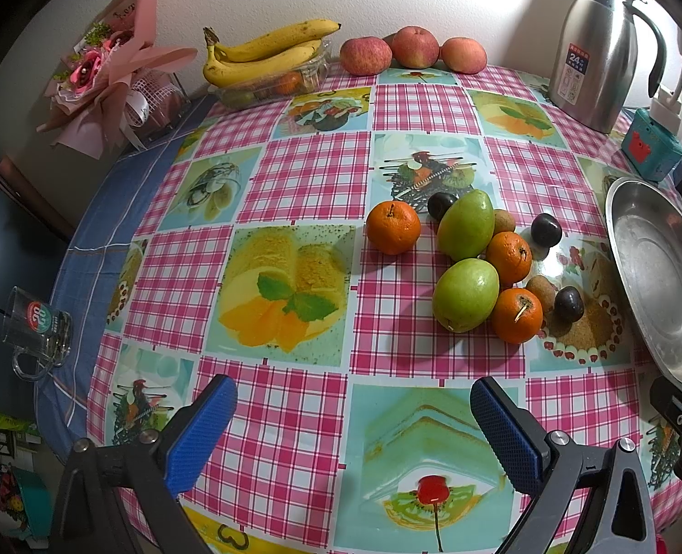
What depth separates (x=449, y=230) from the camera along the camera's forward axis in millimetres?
182

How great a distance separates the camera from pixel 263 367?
19.2 centimetres

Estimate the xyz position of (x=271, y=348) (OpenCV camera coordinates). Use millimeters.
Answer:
(-51, 52, 198)

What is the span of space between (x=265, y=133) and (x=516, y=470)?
1.264 feet

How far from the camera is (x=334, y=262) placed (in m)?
0.221

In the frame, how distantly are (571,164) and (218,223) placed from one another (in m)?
0.396

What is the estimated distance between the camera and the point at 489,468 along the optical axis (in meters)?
0.130

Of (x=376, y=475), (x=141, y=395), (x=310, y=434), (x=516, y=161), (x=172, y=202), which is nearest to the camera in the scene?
(x=376, y=475)

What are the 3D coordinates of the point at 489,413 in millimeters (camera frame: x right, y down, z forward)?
(54, 49, 83)

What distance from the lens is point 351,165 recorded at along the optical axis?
0.265 m

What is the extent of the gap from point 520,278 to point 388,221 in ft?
0.335

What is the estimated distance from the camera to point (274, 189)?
271 mm

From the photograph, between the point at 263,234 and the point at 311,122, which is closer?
the point at 263,234

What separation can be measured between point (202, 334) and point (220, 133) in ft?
0.962

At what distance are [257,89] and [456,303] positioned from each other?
403 millimetres

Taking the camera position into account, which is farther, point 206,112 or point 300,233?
point 206,112

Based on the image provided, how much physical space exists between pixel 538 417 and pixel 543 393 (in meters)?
0.018

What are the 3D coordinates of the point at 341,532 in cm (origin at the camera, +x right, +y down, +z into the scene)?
(-0.2, 16.5, 12.7)

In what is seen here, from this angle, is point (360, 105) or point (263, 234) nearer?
point (263, 234)

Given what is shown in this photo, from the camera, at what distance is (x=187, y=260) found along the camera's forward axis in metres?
0.254

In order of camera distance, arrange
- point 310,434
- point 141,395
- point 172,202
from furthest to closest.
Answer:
point 172,202, point 141,395, point 310,434

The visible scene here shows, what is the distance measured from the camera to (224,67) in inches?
12.36

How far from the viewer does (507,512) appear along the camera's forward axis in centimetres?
11.0
